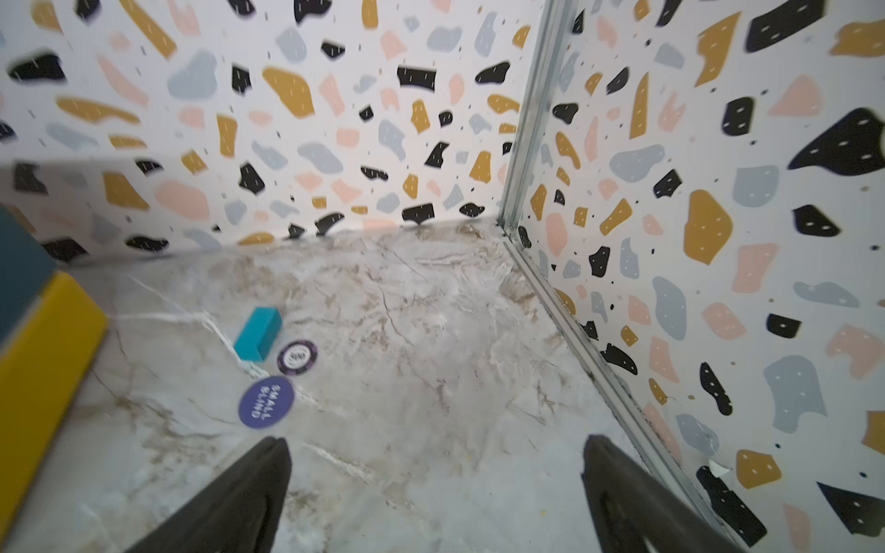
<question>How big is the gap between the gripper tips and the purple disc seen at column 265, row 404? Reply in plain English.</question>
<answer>The gap between the jaw tips and the purple disc seen at column 265, row 404 is about 265 millimetres.</answer>
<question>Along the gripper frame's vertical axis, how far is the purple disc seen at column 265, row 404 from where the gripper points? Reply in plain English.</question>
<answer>The TCP, moving up or down in the end effector's frame to center on the purple disc seen at column 265, row 404, needs to go 147 millimetres down.</answer>
